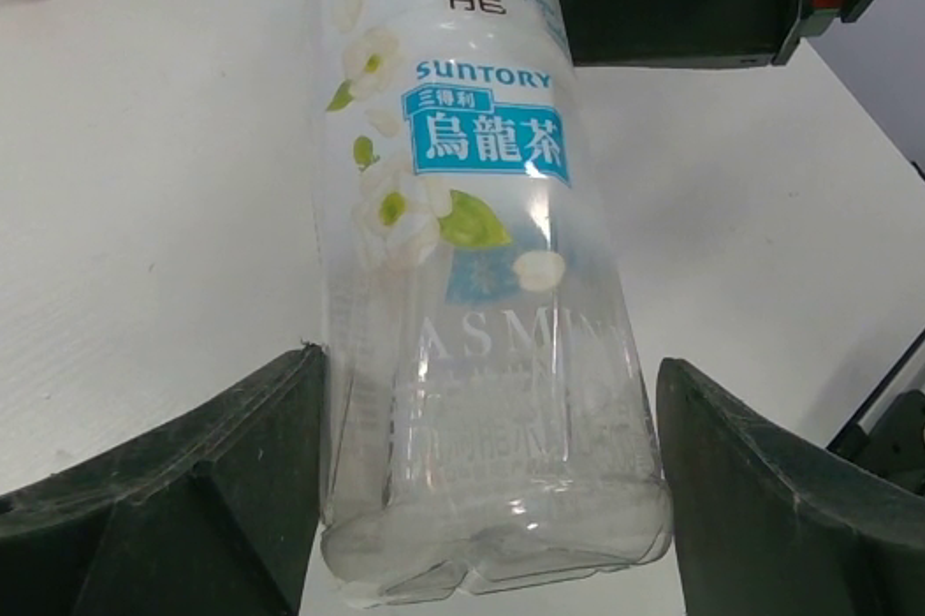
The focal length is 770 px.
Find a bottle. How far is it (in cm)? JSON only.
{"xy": [496, 493], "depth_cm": 11.6}
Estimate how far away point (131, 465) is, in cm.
8.8
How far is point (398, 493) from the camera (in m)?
0.12
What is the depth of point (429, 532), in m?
0.12
